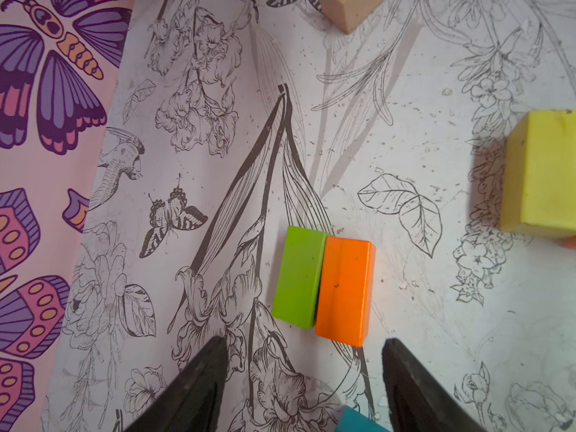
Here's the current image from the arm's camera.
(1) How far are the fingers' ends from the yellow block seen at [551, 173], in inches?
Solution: around 5.8 in
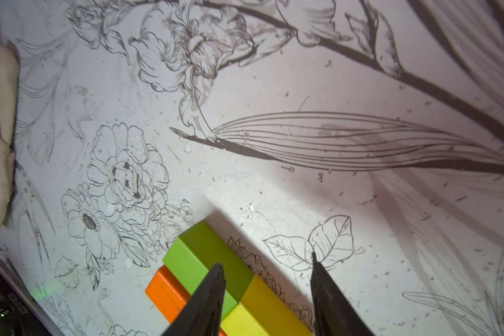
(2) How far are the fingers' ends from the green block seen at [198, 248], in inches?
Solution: around 2.7 in
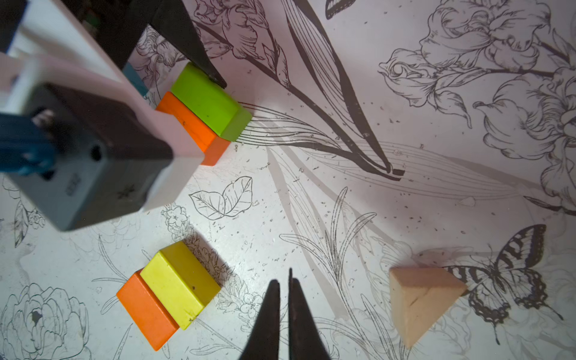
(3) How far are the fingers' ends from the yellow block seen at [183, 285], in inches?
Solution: around 4.6 in
